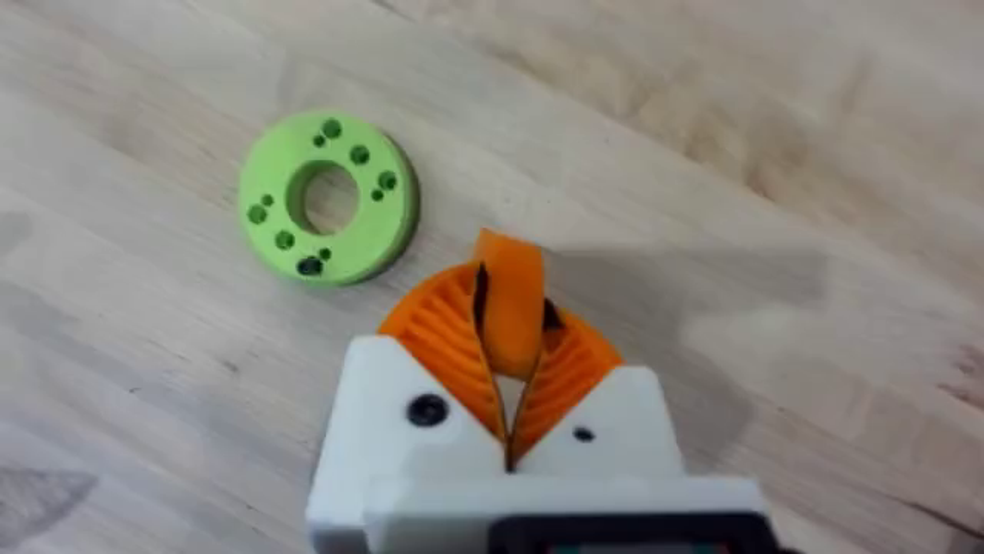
What would you say the width of the wedge is?
2.3 centimeters, roughly.
Estimate the distance that separates the disc at pixel x=328, y=196 and the wedge at pixel x=509, y=300.
My estimate is 16.1 centimeters.
In this picture, how far from the camera is the wedge?
The wedge sits about 18.1 centimeters away.
